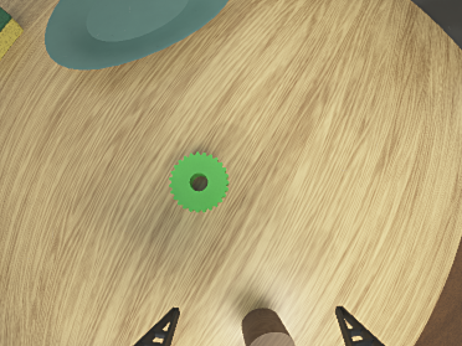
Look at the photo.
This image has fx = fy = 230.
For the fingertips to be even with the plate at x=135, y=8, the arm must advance 11.6 cm.
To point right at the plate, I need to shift 11.4 cm to the left and 21.4 cm up.
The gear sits 9.2 cm from the gripper's fingertips.
